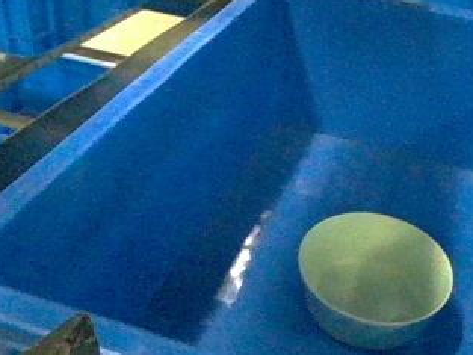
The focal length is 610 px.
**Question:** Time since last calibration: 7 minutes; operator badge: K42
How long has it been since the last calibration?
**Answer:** 7 minutes

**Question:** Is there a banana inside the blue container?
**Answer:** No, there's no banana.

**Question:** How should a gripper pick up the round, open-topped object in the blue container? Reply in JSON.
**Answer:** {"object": "bowl", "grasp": "pinch the rim with one finger inside and one outside", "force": "gentle", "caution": "keep clear of the container walls and lift straight up"}

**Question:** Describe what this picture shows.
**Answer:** A pale green bowl sits upright inside a large blue container, with more blue surfaces and a pale yellow flat patch in the background.

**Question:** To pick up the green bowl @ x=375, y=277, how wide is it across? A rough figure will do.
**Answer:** ~12 centimetres.

